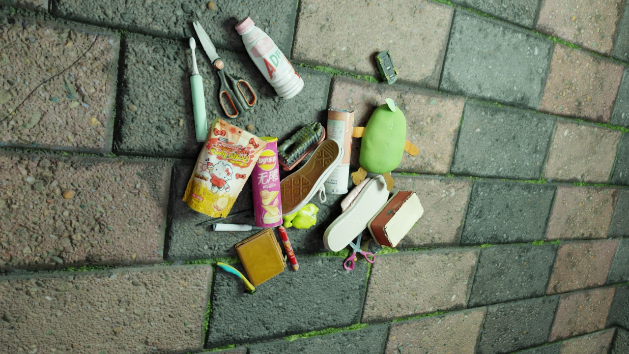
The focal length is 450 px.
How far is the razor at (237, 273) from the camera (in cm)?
113.8
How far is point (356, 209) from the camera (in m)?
1.234
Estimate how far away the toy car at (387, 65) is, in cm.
120.5
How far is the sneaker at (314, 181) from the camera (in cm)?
113.2
